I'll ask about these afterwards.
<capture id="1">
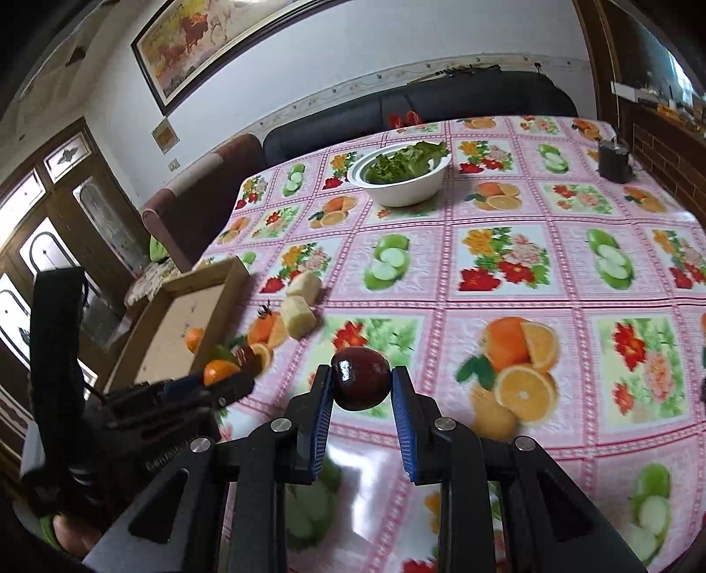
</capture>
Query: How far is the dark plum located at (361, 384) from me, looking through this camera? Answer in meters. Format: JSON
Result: {"result_m": 0.117}
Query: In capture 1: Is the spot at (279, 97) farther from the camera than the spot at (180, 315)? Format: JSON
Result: {"result": true}
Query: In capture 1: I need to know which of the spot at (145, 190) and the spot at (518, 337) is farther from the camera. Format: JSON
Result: {"result": "spot at (145, 190)"}
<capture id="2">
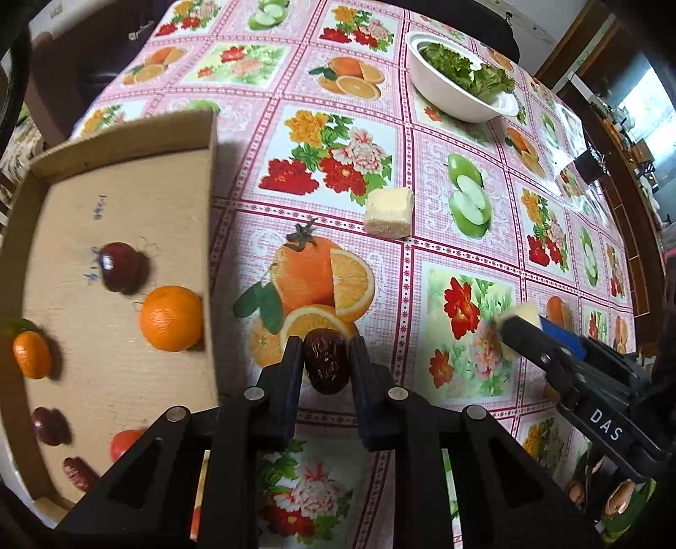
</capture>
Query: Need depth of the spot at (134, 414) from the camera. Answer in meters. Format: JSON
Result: {"result_m": 0.110}
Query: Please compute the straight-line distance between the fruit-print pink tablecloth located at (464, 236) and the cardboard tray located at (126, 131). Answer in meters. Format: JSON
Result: {"result_m": 0.274}
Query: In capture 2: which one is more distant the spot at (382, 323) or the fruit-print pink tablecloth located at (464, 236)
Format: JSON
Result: {"result": "fruit-print pink tablecloth located at (464, 236)"}
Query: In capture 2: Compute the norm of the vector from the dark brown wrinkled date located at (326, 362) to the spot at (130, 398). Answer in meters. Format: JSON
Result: {"result_m": 0.123}
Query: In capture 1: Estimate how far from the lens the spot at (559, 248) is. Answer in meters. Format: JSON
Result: {"result_m": 0.217}
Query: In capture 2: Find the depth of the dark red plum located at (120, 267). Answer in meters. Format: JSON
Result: {"result_m": 0.115}
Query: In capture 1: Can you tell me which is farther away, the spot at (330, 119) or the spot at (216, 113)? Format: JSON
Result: {"result": "spot at (216, 113)"}
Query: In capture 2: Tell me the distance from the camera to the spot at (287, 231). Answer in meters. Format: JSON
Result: {"result_m": 0.163}
